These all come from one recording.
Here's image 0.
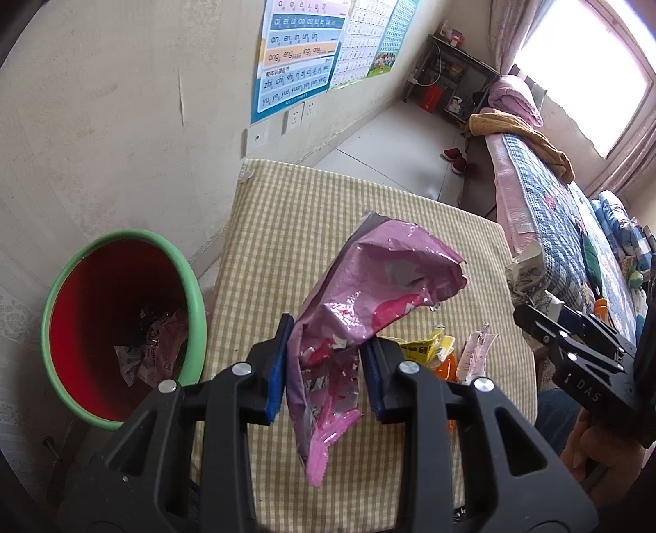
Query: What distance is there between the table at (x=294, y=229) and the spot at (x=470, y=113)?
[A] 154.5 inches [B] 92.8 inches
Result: [B] 92.8 inches
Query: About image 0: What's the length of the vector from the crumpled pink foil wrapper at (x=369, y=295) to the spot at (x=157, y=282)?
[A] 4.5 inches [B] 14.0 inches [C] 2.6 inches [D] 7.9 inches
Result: [B] 14.0 inches
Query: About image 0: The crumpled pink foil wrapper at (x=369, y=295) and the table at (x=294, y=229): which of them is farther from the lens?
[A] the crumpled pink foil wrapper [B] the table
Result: [B] the table
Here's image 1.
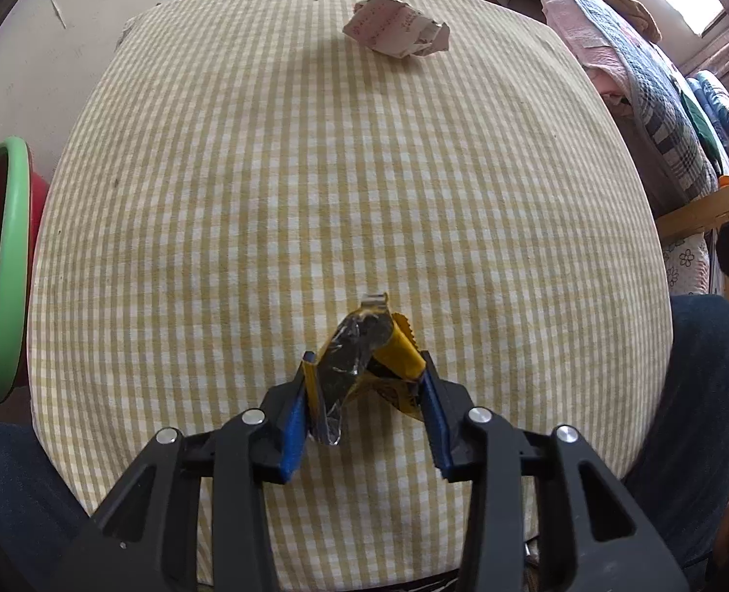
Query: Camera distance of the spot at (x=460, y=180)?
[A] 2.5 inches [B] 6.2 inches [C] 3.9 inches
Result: [B] 6.2 inches
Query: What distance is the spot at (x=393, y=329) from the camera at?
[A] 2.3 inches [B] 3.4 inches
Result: [B] 3.4 inches
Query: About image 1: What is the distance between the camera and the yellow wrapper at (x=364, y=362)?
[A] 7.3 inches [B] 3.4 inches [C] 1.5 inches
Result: [B] 3.4 inches
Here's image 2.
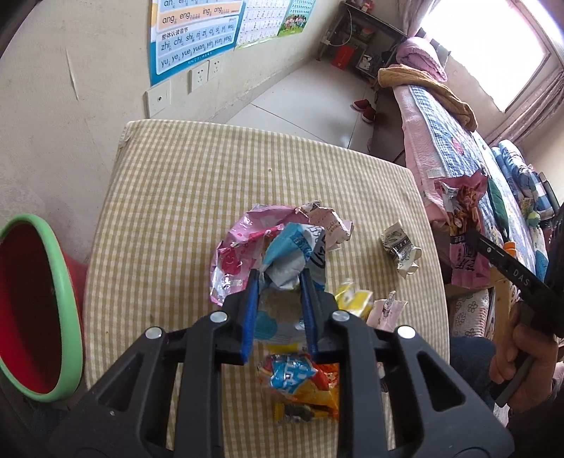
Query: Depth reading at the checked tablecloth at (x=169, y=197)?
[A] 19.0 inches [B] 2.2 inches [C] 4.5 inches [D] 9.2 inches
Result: [D] 9.2 inches
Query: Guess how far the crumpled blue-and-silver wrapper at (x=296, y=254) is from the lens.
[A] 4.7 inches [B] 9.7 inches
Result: [A] 4.7 inches
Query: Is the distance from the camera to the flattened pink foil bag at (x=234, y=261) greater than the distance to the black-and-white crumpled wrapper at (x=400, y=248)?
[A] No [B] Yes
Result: [A] No
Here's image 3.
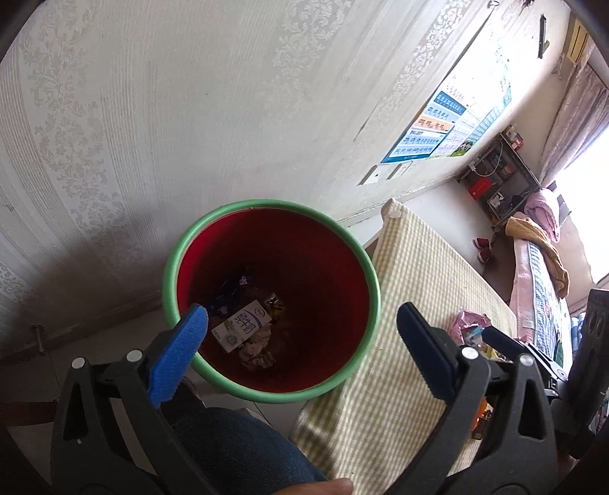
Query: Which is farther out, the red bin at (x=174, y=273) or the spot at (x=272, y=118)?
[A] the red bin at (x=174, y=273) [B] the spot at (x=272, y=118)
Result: [B] the spot at (x=272, y=118)
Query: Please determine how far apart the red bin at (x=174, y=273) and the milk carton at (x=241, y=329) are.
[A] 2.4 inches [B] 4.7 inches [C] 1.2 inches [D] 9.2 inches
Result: [D] 9.2 inches
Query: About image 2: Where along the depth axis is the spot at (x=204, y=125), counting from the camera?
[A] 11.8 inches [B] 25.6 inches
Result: [A] 11.8 inches
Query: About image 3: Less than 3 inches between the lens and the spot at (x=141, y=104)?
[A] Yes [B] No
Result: [B] No
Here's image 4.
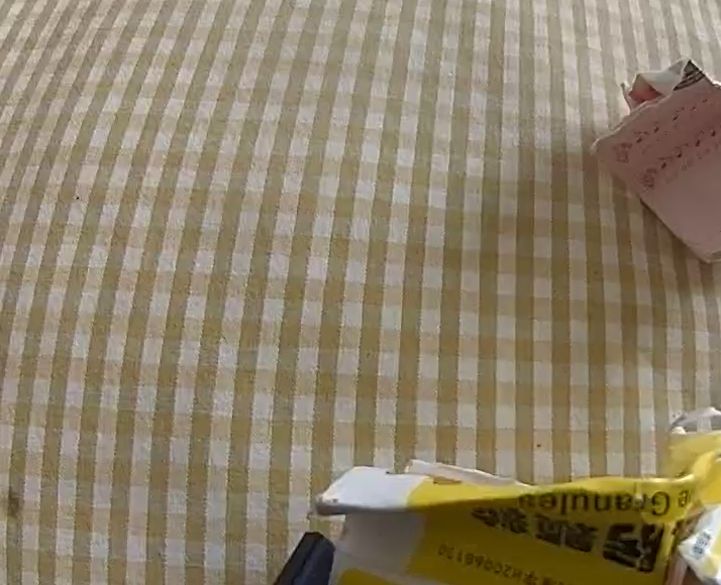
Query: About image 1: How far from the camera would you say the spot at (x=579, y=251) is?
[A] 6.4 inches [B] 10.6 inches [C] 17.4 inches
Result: [A] 6.4 inches
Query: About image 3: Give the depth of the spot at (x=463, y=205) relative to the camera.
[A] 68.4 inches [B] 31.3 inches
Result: [A] 68.4 inches
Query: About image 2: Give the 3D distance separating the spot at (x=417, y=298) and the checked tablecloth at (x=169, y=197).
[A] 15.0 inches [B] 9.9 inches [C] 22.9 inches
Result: [A] 15.0 inches
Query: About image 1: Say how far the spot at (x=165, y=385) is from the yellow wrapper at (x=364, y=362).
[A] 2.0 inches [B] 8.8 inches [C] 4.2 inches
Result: [C] 4.2 inches
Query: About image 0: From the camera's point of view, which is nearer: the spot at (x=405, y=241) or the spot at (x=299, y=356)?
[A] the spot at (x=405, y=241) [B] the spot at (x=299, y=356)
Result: [B] the spot at (x=299, y=356)
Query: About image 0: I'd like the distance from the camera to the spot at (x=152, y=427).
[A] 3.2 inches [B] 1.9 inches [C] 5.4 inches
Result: [B] 1.9 inches
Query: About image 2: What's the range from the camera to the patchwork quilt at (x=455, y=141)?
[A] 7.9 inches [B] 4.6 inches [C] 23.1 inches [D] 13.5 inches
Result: [C] 23.1 inches
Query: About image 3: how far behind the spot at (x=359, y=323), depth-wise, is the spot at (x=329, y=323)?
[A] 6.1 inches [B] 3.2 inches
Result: [B] 3.2 inches
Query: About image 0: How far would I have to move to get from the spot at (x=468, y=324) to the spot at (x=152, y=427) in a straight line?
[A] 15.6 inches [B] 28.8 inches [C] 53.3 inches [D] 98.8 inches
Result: [A] 15.6 inches
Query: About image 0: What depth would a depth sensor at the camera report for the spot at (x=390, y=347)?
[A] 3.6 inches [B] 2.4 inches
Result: [A] 3.6 inches
